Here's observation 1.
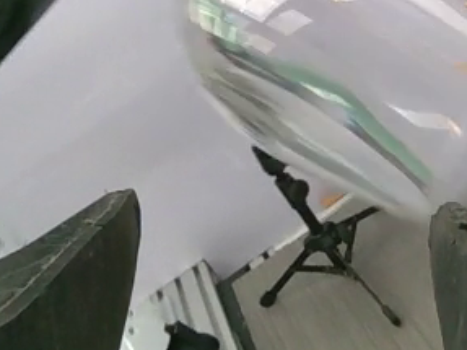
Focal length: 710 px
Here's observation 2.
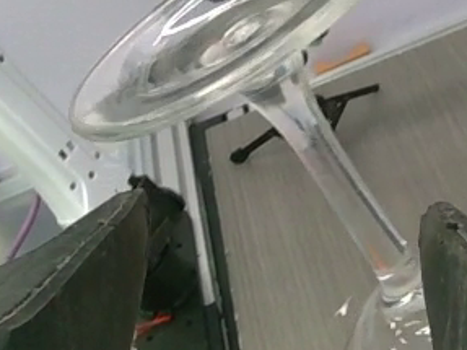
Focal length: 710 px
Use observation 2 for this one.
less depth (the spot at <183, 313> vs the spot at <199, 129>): the spot at <183, 313>
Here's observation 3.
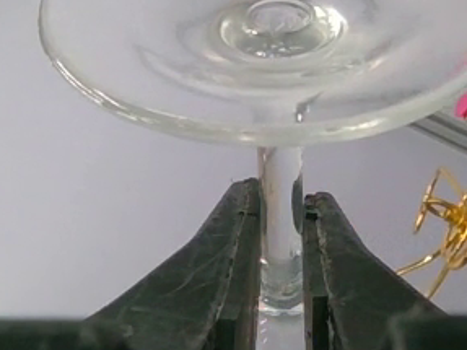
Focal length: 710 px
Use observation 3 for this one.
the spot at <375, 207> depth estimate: 95.4 centimeters
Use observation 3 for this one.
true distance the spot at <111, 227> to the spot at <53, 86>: 21.1 centimeters
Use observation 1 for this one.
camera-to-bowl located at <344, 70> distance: 18.2 centimeters
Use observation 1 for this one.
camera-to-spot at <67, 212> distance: 91.7 centimeters
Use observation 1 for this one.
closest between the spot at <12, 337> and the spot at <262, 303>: the spot at <12, 337>
